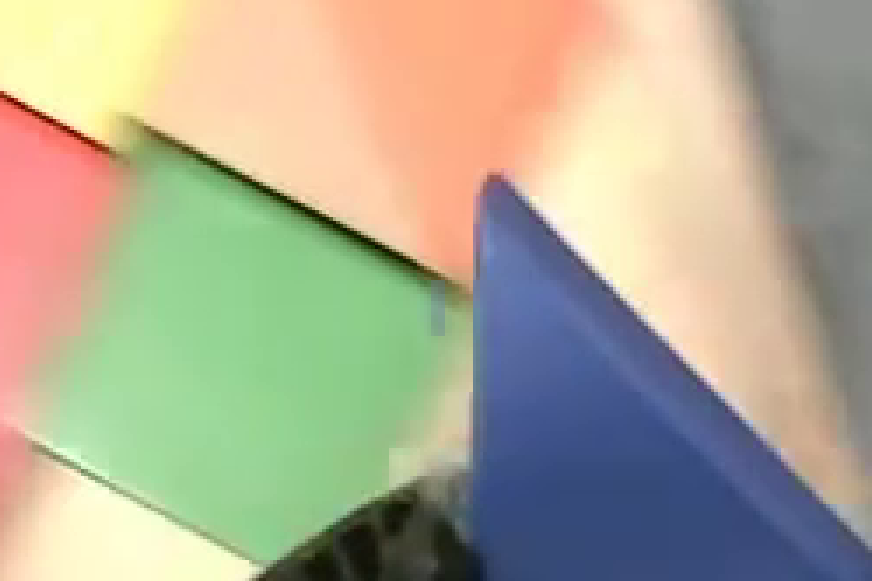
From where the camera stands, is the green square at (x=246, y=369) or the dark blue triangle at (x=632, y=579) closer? Looking at the green square at (x=246, y=369) and the dark blue triangle at (x=632, y=579), what sits nearer the lens is the dark blue triangle.
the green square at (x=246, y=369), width The estimated width of the green square at (x=246, y=369) is 3.5 centimeters.
